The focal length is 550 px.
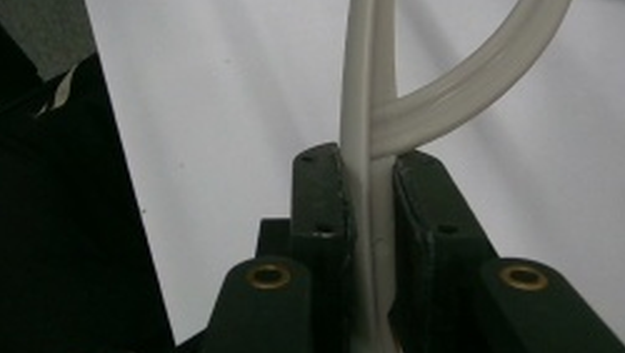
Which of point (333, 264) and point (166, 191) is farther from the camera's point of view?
point (166, 191)

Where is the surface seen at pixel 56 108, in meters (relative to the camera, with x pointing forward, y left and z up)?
(0.384, 0.181, 0.048)

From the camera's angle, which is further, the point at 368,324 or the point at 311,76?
the point at 311,76

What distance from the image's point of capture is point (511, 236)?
7.39 inches

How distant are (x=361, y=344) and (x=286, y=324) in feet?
0.09

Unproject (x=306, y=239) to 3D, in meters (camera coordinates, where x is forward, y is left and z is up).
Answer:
(0.075, 0.001, -0.008)

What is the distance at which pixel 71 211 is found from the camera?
307 millimetres

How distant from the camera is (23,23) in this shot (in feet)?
3.70

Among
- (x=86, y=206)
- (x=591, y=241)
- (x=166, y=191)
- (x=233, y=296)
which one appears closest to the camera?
(x=233, y=296)

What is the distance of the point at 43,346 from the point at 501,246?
0.679 feet

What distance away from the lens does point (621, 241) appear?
0.590 feet

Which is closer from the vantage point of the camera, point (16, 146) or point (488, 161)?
point (488, 161)

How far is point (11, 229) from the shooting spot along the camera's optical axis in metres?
0.28

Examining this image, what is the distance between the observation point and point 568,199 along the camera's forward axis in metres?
0.19

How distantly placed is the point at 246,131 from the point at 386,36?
0.14m

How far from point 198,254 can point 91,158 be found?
17.1 cm

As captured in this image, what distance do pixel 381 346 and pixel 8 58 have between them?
1.737 ft

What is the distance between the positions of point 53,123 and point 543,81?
1.001 feet

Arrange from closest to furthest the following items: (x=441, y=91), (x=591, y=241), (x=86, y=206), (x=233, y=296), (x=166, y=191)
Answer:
(x=233, y=296) < (x=441, y=91) < (x=591, y=241) < (x=166, y=191) < (x=86, y=206)

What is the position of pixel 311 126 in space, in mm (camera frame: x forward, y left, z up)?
(217, 0, 20)

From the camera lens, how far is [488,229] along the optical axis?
0.624ft

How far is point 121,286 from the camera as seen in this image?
0.29 metres

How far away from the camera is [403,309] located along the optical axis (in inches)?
3.28
